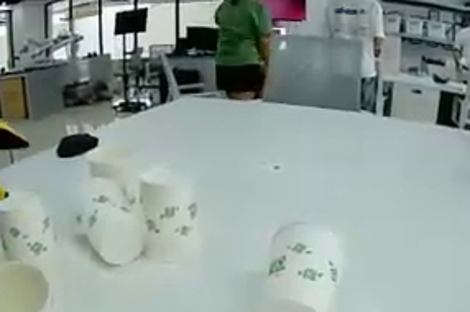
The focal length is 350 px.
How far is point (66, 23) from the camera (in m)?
5.08
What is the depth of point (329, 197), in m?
0.50
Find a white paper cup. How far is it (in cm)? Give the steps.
Location: (170, 202)
Edges: (166, 170), (173, 260)
Size in pixels = √((173 - 166)² + (260 - 170)²) = 90 px
Actual size ≈ 9.5 cm
Distance from the camera = focal length · actual size / size in pixels = 350 · 9.5 / 90 = 36.9 cm
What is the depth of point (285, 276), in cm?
25.1
